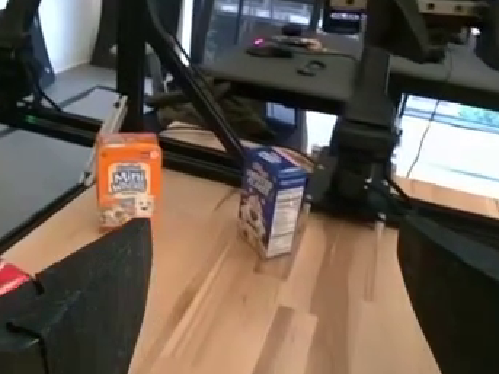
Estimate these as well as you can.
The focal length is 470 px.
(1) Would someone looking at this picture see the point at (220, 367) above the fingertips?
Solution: No.
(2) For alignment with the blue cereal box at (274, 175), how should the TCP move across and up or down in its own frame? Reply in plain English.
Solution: To line the gripper up with the blue cereal box at (274, 175) in its own frame, it should move 3.2 cm to the right and 15.9 cm down.
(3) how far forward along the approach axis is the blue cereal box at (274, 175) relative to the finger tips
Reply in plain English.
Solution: Along the gripper's pointing direction, the blue cereal box at (274, 175) lies ahead of the fingertips by 40.9 cm.
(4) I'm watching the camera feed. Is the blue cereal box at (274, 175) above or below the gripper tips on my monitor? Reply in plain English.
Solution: In the image, the blue cereal box at (274, 175) is above the gripper tips.
